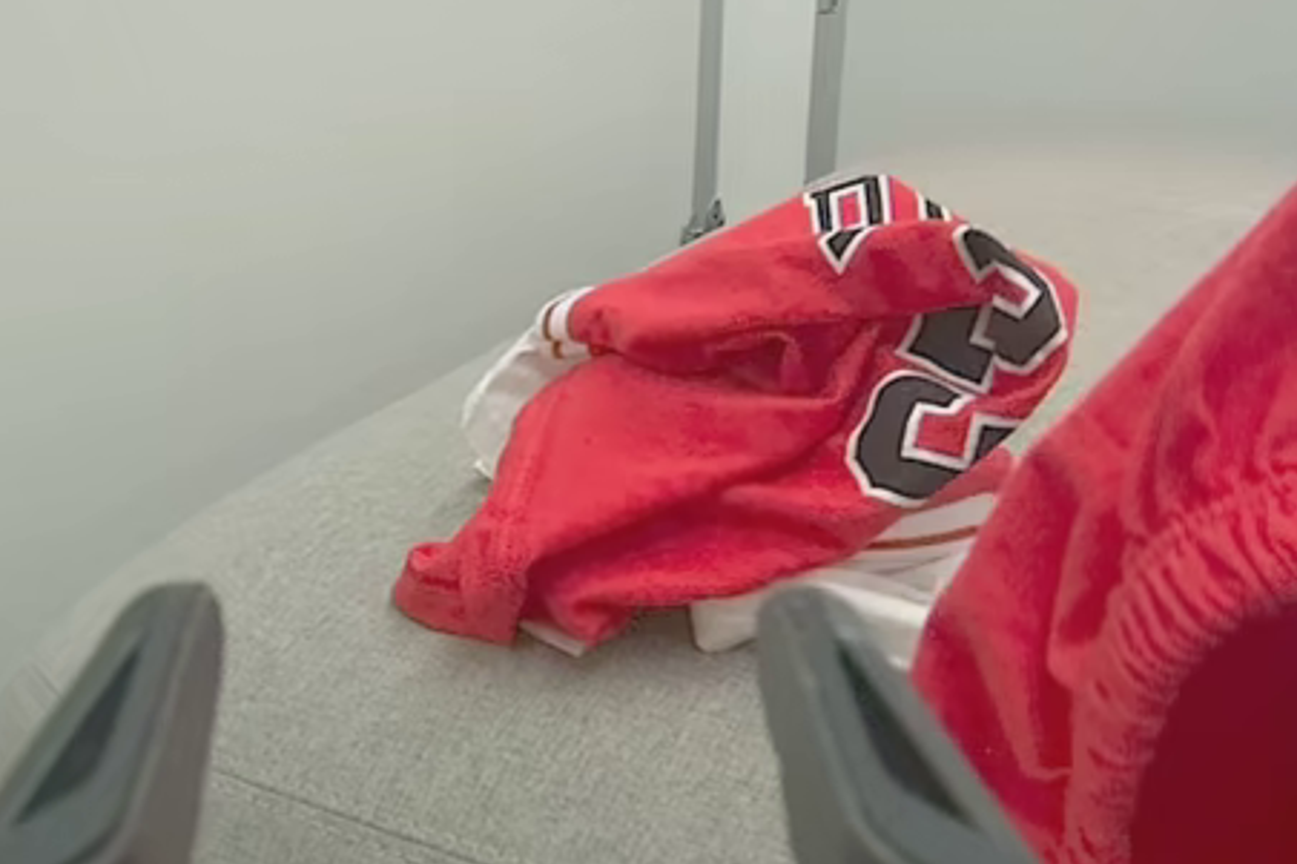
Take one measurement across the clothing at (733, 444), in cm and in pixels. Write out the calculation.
Actual size ≈ 14.1 cm
Edges: (648, 608), (875, 176)
Apparent size = √((875 − 648)² + (608 − 176)²) = 488 px
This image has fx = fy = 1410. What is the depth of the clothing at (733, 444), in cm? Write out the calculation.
Distance = focal length × actual size ÷ apparent size = 1410 × 14.1 ÷ 488 = 40.7 cm
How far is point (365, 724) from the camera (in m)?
0.41
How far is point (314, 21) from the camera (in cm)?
91.2
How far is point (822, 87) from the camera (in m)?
1.44
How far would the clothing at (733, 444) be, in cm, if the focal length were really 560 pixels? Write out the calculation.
Distance = focal length × actual size ÷ apparent size = 560 × 14.1 ÷ 488 = 16.2 cm
